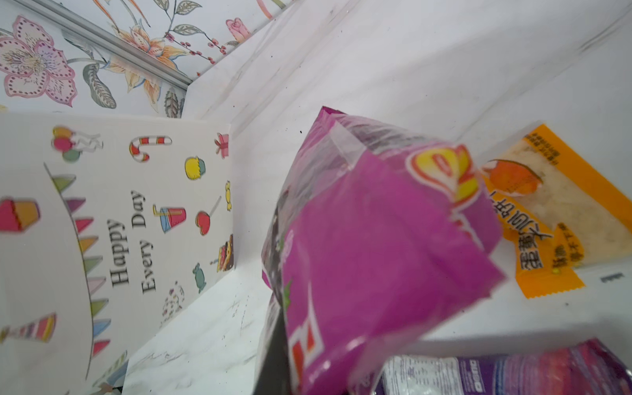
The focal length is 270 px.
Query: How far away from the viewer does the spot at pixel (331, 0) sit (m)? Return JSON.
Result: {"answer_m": 0.398}
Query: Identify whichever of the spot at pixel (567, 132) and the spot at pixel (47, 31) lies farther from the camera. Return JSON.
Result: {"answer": "spot at pixel (47, 31)"}
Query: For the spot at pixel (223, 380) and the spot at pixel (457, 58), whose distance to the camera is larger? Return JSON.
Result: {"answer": "spot at pixel (223, 380)"}
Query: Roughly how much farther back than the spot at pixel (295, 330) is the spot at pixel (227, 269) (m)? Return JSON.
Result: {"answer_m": 0.300}
